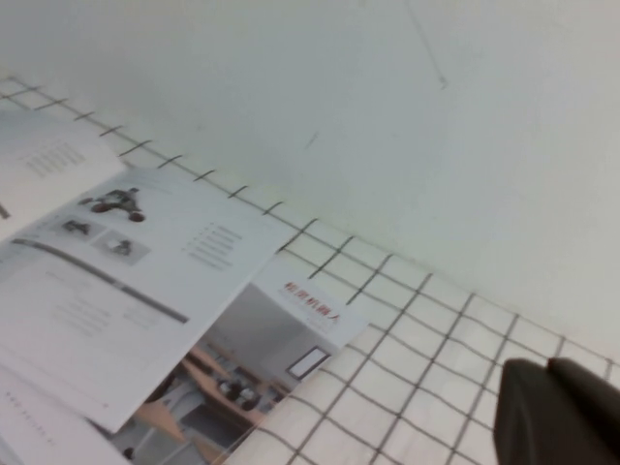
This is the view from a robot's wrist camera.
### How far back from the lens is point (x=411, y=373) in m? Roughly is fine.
0.51 m

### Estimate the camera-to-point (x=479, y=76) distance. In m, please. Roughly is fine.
0.51 m

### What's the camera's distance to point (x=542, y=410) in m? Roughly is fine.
0.09 m

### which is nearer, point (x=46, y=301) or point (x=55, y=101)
point (x=46, y=301)

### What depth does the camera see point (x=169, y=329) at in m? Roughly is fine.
0.47 m

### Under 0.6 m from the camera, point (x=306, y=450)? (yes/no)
yes

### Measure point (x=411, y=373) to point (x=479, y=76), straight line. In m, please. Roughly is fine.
0.27 m

